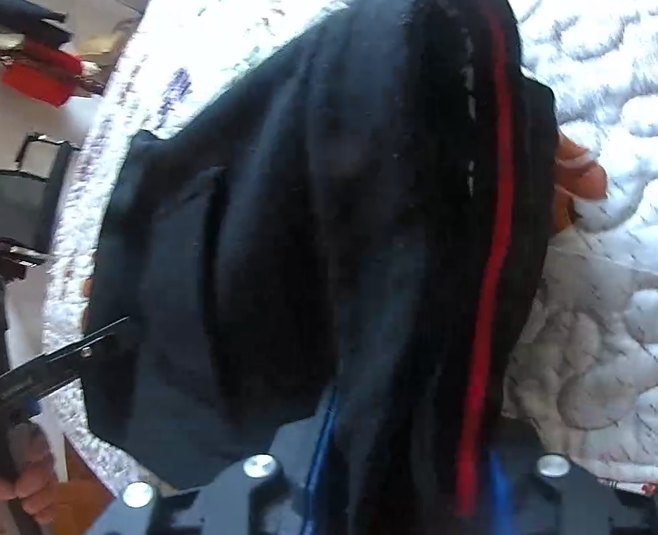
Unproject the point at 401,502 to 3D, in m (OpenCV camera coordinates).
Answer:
(0.016, 0.057, 0.088)

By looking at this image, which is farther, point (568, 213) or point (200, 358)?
point (200, 358)

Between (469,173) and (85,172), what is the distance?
0.726m

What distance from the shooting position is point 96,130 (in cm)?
65.7

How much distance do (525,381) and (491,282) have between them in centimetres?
5.4

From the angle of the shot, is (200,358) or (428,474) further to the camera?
(200,358)

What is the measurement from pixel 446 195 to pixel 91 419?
272mm

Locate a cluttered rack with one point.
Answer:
[20, 43]

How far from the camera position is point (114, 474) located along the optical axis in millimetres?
333

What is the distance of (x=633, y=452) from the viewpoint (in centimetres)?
9.0

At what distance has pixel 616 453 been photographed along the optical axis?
93 millimetres

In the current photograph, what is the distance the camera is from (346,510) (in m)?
0.085

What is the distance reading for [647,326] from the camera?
0.092 m

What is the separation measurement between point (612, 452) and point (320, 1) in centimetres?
29.5

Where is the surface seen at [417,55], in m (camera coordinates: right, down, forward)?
(0.017, -0.045, 0.078)

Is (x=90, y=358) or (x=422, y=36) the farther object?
(x=90, y=358)

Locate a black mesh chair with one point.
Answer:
[7, 211]

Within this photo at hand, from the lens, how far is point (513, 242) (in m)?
0.085

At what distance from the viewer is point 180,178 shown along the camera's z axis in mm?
198
